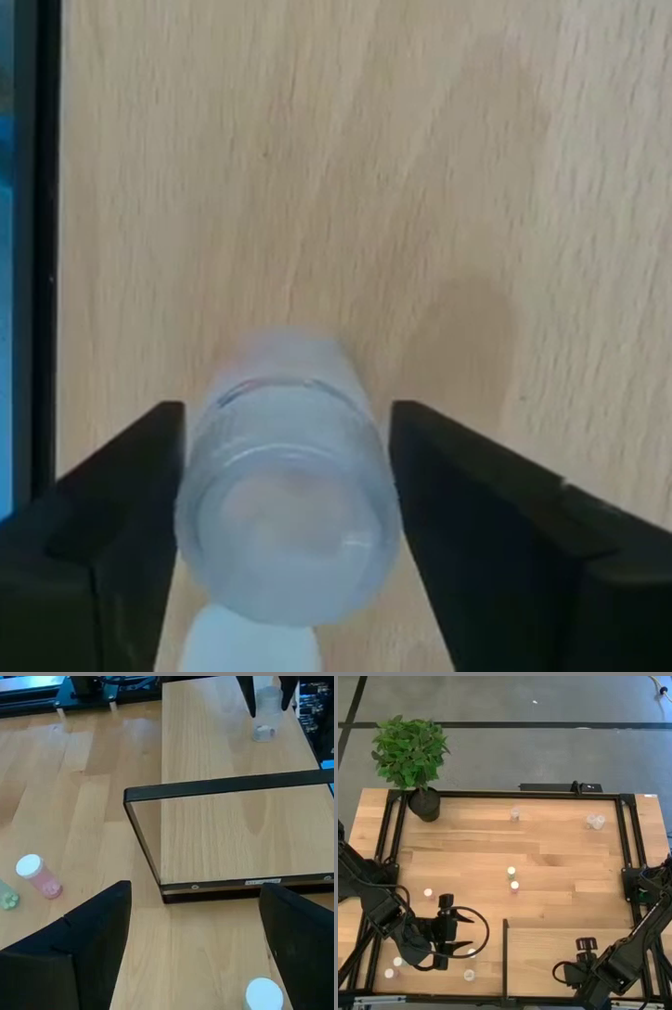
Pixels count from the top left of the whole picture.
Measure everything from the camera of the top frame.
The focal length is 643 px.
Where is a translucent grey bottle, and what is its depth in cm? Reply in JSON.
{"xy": [282, 485], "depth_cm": 8.7}
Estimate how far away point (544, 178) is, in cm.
13.2
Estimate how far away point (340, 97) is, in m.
0.133
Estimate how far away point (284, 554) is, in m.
0.088
